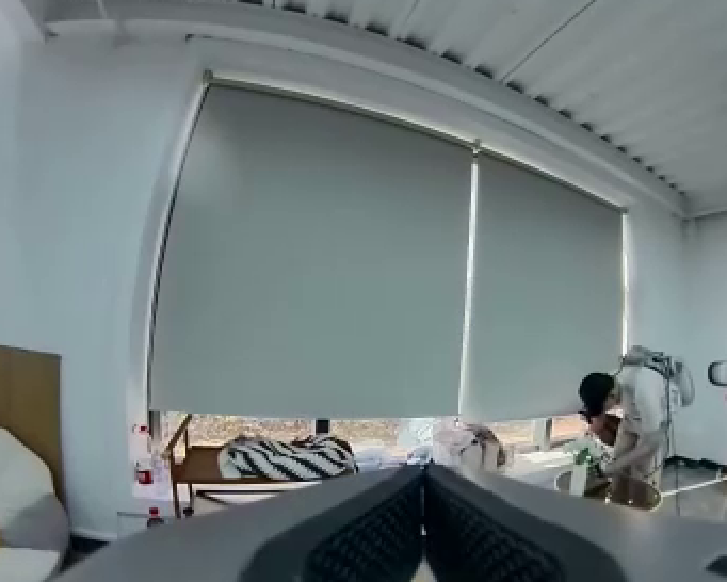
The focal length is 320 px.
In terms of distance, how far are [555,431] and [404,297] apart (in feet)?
5.470

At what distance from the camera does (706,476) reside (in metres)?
1.585

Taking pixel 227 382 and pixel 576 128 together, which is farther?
pixel 576 128

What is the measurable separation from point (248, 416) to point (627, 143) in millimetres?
3276

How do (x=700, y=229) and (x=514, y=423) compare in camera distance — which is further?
(x=700, y=229)

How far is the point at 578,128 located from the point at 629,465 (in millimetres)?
2334

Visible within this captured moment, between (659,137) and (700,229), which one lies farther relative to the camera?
(700,229)

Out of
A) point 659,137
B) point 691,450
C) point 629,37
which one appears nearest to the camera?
point 629,37

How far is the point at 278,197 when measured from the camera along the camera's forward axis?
1.705m

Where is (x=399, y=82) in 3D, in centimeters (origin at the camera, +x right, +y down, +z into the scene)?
(17.4, -122.6, 170.8)

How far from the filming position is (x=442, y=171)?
1.940 m

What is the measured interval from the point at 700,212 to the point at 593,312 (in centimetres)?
184.4

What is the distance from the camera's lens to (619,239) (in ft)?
7.604

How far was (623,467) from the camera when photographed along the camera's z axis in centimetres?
130.7

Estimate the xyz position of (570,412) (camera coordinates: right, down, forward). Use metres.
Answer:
(1.557, 0.936, 2.032)

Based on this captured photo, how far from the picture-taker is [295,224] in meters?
1.714

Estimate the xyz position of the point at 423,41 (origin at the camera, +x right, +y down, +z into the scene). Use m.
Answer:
(0.292, -1.461, 1.604)

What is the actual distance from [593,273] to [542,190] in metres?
0.818

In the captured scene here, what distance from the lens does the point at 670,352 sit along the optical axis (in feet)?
7.144

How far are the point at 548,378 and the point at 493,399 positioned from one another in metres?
0.512

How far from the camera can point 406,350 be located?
1.791 meters

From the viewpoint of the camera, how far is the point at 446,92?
5.675 feet

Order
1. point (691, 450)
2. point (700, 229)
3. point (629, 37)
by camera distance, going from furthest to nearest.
point (700, 229) > point (691, 450) > point (629, 37)
